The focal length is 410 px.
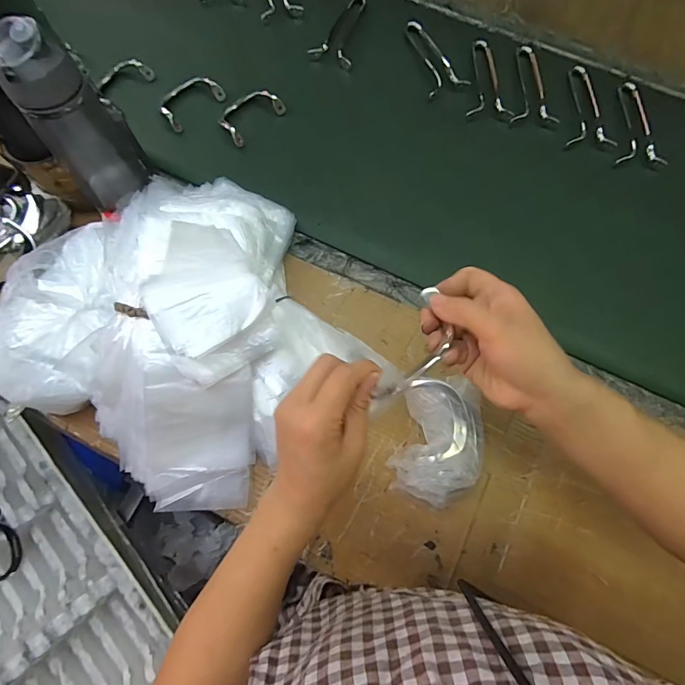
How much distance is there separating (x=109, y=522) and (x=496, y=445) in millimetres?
592

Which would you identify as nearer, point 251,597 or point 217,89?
point 251,597

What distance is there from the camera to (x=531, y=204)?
61.1cm

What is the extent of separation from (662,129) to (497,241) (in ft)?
1.383

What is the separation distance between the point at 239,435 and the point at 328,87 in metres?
0.556

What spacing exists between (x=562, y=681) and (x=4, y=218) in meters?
0.708

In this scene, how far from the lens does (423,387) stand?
46.4 cm

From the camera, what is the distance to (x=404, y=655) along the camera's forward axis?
253 millimetres

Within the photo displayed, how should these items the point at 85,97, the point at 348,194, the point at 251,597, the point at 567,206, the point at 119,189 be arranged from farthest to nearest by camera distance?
the point at 348,194, the point at 567,206, the point at 119,189, the point at 85,97, the point at 251,597

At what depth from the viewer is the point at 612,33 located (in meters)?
0.708

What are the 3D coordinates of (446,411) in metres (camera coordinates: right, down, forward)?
(0.116, 0.077, 0.457)

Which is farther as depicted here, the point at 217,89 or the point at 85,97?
the point at 217,89

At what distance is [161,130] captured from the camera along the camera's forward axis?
0.618m

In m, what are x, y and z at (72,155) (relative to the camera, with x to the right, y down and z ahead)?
(-0.289, -0.200, 0.439)

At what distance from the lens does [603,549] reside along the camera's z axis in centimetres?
44.9

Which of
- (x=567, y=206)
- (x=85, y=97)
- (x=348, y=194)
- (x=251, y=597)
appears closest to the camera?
(x=251, y=597)

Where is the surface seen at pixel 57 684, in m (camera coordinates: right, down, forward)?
(-0.402, 0.483, 0.584)

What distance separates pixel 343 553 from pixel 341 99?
654 mm

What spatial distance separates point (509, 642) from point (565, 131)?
2.228 feet

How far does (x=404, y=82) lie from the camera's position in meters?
0.655

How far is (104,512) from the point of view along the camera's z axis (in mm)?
655

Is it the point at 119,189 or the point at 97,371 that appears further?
the point at 119,189

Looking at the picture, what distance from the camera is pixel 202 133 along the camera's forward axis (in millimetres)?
627
